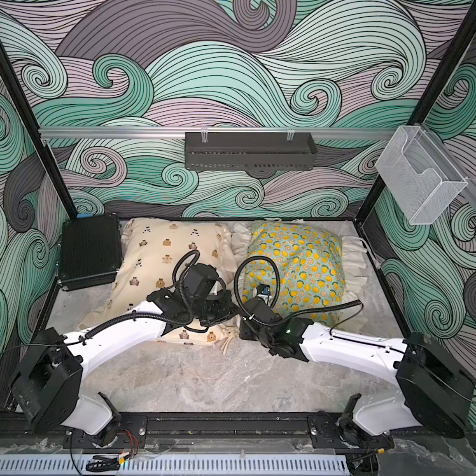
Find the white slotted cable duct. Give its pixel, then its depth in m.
(330, 463), 0.709 m
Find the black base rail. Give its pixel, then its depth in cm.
(133, 432), 73.9 cm
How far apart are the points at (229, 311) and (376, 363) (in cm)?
30.9
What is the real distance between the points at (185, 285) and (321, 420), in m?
0.509
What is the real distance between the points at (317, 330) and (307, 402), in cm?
33.4
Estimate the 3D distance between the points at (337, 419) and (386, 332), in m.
0.329
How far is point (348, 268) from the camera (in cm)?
106.5
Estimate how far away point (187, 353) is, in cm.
88.6
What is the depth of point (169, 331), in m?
0.594
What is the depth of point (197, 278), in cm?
62.4
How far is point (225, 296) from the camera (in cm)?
71.0
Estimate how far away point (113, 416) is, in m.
0.641
